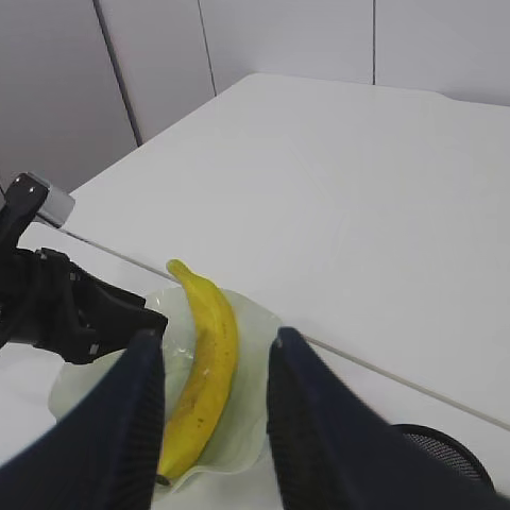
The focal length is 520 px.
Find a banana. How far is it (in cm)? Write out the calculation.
Pixel: (204, 372)
Edge pixels: (196, 462), (204, 278)
Size in the image = √((204 − 196)² + (462 − 278)²) = 184 px
Real size ≈ 17.6 cm
Depth = focal length × real size ÷ size in the image = 520 × 17.6 ÷ 184 = 49.7 cm
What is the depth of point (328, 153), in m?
0.83
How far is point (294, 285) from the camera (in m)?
0.61
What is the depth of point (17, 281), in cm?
40.3
